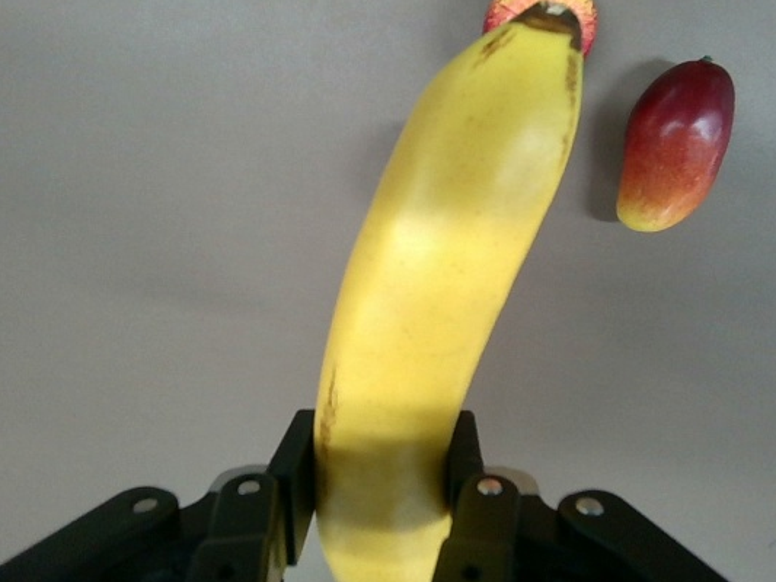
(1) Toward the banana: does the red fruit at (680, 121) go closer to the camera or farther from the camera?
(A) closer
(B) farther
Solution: A
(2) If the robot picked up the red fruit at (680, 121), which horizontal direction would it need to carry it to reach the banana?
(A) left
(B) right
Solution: A
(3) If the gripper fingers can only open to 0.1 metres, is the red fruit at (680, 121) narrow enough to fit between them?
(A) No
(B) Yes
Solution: B
